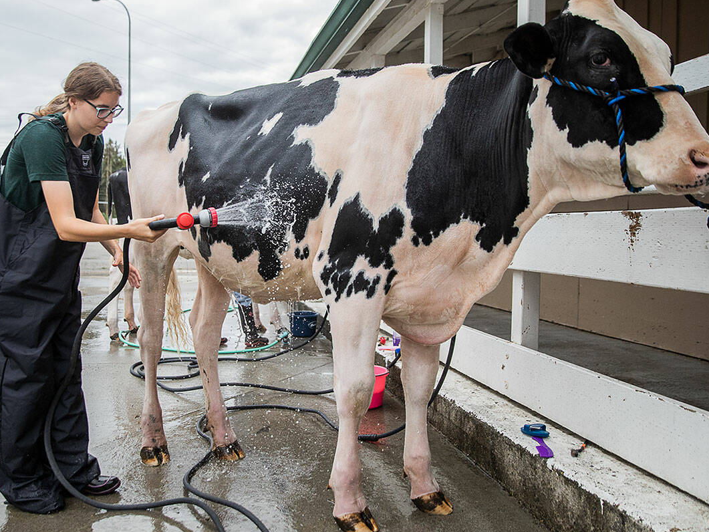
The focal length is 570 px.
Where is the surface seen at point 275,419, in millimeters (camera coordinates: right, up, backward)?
(-526, -1021, -3789)

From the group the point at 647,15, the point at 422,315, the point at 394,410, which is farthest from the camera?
the point at 647,15

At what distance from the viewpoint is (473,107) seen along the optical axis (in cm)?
233

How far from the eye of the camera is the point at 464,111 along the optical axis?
2333 mm

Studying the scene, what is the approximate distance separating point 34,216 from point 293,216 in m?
1.20

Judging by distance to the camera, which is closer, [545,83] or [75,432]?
[545,83]

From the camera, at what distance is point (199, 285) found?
144 inches

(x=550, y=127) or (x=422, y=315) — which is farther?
(x=422, y=315)

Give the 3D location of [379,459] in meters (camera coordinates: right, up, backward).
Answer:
(0.14, -1.07, -3.14)

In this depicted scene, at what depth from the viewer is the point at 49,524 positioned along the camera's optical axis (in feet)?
8.14

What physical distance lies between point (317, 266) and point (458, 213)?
626 mm

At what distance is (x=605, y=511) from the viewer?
215 cm

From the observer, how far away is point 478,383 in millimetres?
3751

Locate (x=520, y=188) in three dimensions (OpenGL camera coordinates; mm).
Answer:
(644, 302, -2184)

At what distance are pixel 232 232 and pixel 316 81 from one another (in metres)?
0.86

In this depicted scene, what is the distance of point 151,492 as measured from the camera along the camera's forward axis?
9.07 ft

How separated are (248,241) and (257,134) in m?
0.55

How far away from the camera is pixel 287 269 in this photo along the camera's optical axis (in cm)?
262

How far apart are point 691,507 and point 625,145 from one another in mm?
1340

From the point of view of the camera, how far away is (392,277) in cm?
231

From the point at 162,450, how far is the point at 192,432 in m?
0.44

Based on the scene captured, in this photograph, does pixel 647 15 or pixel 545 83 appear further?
pixel 647 15

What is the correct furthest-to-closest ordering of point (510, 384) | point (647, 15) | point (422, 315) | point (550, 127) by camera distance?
point (647, 15), point (510, 384), point (422, 315), point (550, 127)
